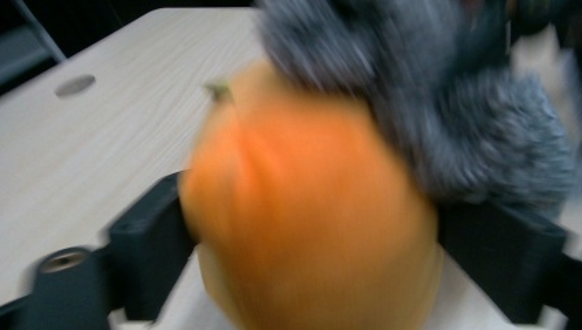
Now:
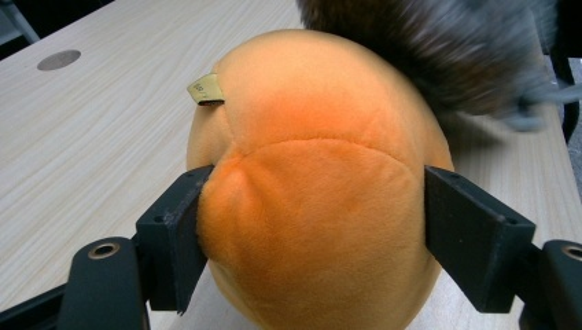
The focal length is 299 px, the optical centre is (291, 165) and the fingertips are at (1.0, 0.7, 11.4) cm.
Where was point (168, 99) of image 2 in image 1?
[175, 125]
